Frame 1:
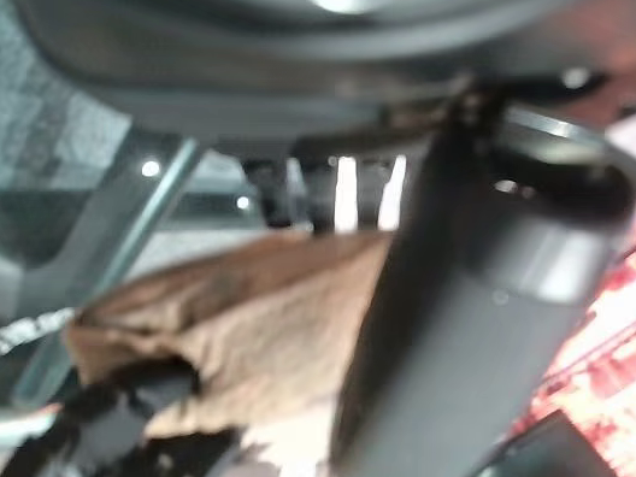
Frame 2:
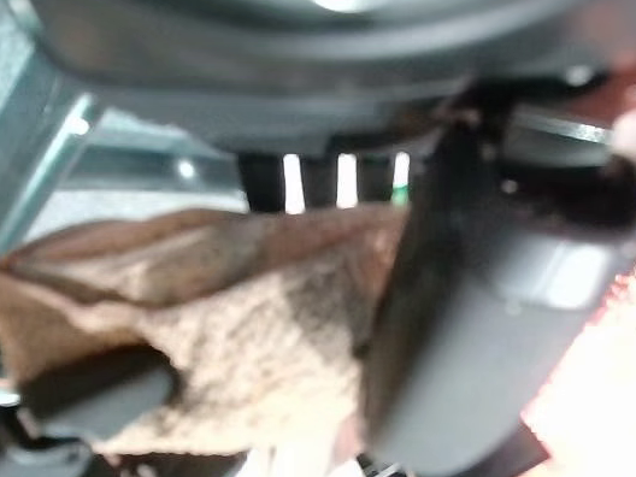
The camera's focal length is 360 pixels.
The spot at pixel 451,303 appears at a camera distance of 6 centimetres.
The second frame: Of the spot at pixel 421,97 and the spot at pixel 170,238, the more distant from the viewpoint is the spot at pixel 170,238.
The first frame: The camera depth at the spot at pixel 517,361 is 6 centimetres.
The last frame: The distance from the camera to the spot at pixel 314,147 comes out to 8 centimetres.
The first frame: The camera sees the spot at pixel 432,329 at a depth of 6 centimetres.
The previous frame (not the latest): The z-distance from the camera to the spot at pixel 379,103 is 6 centimetres.
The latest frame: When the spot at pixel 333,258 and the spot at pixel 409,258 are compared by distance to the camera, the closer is the spot at pixel 409,258.
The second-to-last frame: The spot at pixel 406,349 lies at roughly 7 centimetres from the camera.
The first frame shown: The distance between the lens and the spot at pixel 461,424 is 7 centimetres.
